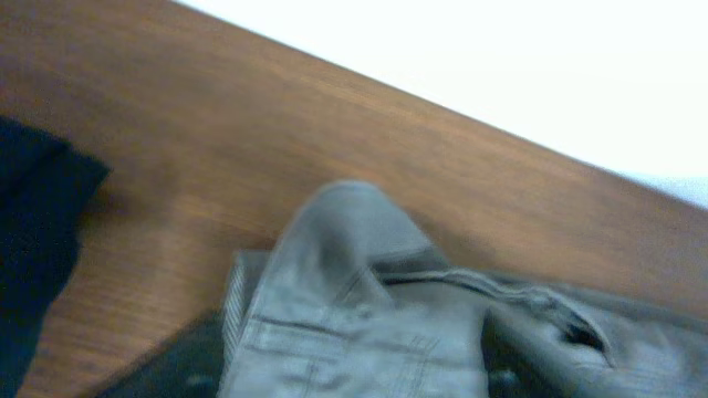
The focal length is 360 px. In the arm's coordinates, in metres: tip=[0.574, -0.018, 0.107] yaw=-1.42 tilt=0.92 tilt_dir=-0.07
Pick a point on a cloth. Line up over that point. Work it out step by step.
Cloth: pixel (360, 320)
Spot straight below the gripper: (296, 345)
Offset right in the picture ≈ 0.034 m
Offset up in the picture ≈ 0.014 m
Picture right, in the arm's axes = (cos(yaw), sin(yaw)) = (cos(-1.42), sin(-1.42)) = (0.150, -0.989)
Picture up, in the arm's axes = (-sin(yaw), cos(yaw)) = (0.989, 0.150)
Move = offset right × picture right + offset up × picture up = 0.034 × (0.150, -0.989) + 0.014 × (0.989, 0.150) = (0.019, -0.032) m
Goal = tip + move = (0.574, -0.018) + (0.019, -0.032) = (0.593, -0.050) m
Distance to move = √(0.019² + (-0.032)²) = 0.037 m
Lined up before moving (within 0.02 m)? 0.037 ≥ 0.02, so no
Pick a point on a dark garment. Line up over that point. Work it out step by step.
Dark garment: pixel (52, 177)
Spot straight below the gripper: (296, 345)
Offset right in the picture ≈ -0.119 m
Offset up in the picture ≈ 0.067 m
Picture right, in the arm's axes = (cos(yaw), sin(yaw)) = (cos(-1.42), sin(-1.42)) = (0.150, -0.989)
Picture up, in the arm's axes = (-sin(yaw), cos(yaw)) = (0.989, 0.150)
Move = offset right × picture right + offset up × picture up = -0.119 × (0.150, -0.989) + 0.067 × (0.989, 0.150) = (0.048, 0.128) m
Goal = tip + move = (0.574, -0.018) + (0.048, 0.128) = (0.622, 0.110) m
Distance to move = √(0.048² + 0.128²) = 0.137 m
Lined up before moving (within 0.02 m)? 0.137 ≥ 0.02, so no
